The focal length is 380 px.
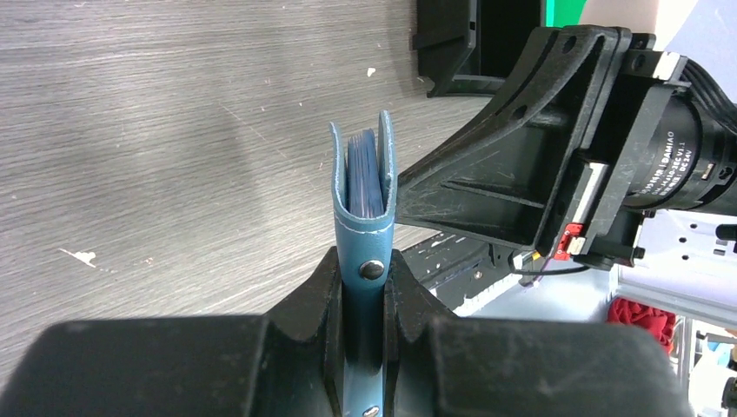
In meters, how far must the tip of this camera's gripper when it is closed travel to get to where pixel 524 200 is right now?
0.08

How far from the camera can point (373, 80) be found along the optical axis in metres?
0.37

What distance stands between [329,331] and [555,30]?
0.17 metres

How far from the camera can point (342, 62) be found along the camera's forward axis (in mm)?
345

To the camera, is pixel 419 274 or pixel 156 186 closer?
pixel 156 186

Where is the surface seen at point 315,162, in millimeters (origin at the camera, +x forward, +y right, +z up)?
(343, -48, 45)

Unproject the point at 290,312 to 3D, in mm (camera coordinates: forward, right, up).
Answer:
(82, -17, -22)

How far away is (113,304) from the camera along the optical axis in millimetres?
266

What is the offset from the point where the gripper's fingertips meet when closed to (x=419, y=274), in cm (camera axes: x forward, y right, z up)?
(28.9, 6.2, -5.6)

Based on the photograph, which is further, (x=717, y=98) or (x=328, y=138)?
(x=328, y=138)

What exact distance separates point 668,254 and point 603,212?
16.28 inches

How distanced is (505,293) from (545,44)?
436mm

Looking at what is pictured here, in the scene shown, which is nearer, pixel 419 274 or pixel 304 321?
pixel 304 321

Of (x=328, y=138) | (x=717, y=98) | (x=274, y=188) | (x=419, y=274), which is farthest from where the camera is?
(x=419, y=274)

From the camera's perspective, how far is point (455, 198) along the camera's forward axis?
18.4cm

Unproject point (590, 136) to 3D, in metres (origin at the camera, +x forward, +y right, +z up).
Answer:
(0.158, 0.094, 0.032)

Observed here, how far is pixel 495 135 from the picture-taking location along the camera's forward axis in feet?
0.54

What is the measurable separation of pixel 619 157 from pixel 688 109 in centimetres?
5.0

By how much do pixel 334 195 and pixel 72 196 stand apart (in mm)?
235

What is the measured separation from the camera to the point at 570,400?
2.9cm

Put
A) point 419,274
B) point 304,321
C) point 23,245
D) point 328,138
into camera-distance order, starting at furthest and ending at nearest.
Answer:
point 419,274
point 328,138
point 23,245
point 304,321

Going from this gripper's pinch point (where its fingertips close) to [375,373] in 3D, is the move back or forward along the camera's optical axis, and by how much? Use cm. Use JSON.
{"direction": "back", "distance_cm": 3.0}

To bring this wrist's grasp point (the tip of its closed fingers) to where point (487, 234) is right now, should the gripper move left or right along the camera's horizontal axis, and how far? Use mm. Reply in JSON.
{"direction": "right", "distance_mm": 62}

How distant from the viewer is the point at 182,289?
29.2 cm

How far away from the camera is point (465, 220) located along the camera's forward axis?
7.47 inches

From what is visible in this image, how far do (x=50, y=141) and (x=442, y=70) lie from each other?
0.31m

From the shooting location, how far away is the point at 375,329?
0.11 meters
